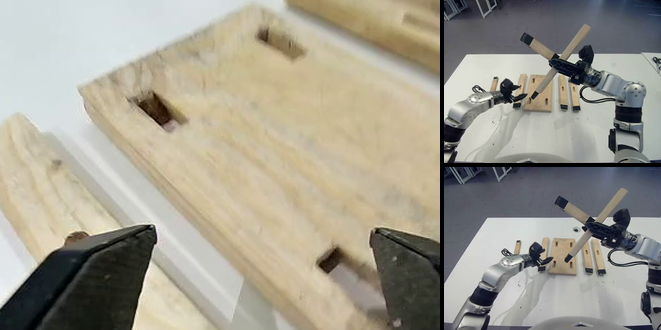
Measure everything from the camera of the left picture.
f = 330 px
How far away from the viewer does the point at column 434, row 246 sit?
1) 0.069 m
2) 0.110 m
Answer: 1
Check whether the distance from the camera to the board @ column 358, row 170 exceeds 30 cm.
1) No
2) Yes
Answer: 1
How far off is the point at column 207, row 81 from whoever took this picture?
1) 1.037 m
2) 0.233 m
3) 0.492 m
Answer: 2
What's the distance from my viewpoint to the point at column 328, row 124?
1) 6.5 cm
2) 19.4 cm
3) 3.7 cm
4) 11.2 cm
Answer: 2
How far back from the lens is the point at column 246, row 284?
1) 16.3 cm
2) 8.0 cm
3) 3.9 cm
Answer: 1
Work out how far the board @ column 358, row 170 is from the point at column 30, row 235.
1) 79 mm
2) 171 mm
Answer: 2
